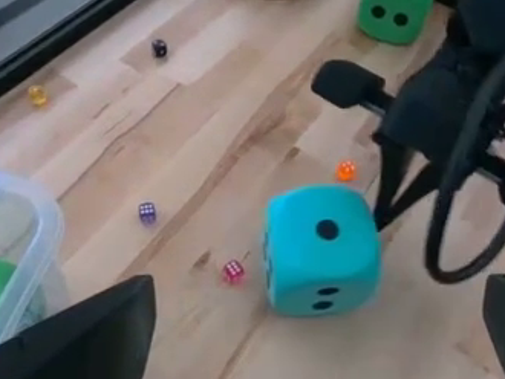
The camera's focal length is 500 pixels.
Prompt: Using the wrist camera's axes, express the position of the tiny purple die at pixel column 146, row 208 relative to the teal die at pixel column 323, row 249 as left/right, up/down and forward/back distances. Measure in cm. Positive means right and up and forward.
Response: (-14.9, +2.9, +8.1)

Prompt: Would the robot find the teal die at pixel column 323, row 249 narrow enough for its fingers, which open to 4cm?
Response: no

